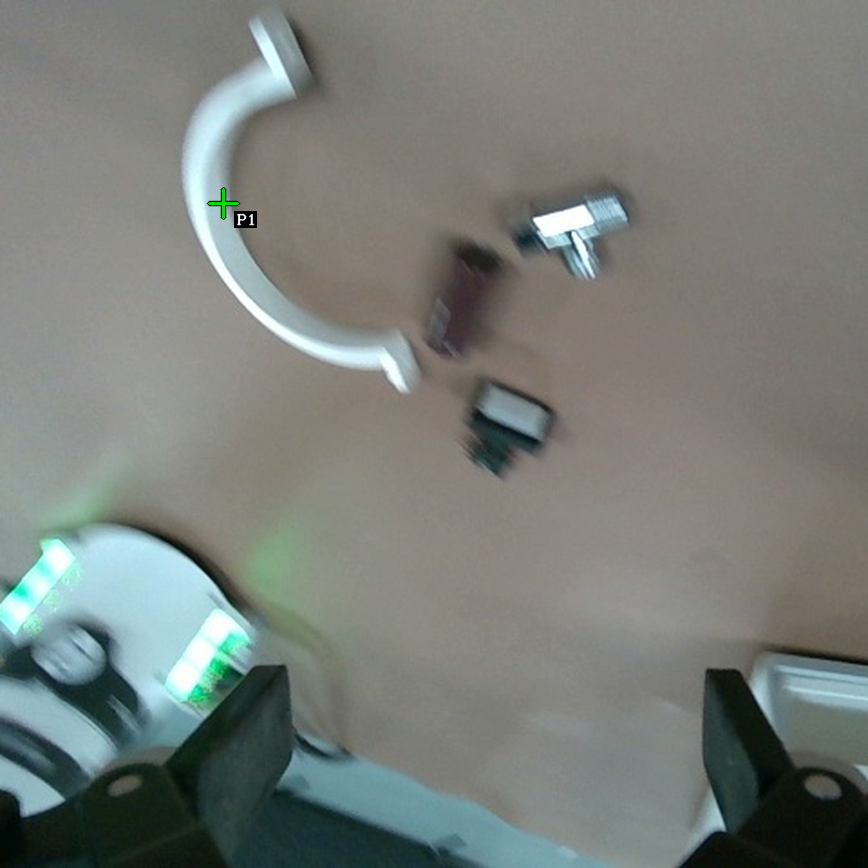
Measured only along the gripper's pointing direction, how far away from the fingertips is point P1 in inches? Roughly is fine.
10 inches
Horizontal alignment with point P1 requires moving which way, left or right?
left
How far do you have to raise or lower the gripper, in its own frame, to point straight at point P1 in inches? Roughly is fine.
up 7 inches
